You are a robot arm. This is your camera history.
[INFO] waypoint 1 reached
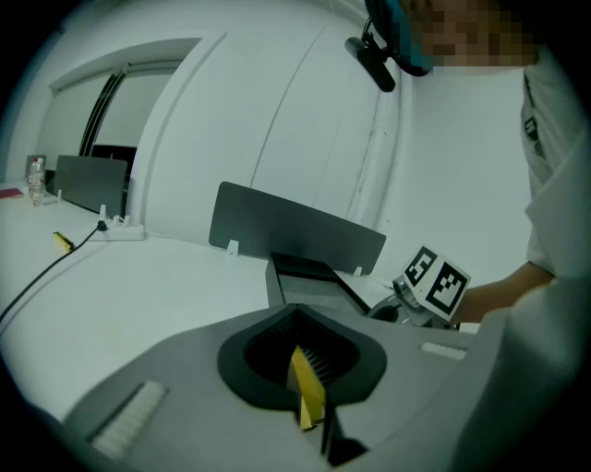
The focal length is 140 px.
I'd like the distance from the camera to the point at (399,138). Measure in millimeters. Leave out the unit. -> 676
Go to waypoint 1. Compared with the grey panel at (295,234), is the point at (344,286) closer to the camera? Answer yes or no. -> yes
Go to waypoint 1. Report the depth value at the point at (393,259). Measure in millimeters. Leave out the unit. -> 825
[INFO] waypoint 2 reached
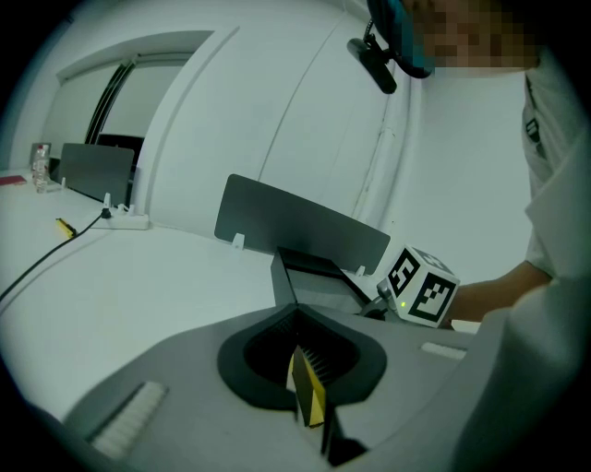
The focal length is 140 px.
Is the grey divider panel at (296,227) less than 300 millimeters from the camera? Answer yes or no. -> no
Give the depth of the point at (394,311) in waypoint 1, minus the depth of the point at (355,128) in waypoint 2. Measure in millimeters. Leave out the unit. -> -418
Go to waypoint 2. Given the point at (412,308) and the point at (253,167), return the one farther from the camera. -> point at (253,167)
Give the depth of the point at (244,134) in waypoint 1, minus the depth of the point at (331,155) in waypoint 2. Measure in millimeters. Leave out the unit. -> -114
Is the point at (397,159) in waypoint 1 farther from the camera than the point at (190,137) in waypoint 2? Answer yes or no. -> yes
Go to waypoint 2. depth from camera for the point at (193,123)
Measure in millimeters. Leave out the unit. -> 415
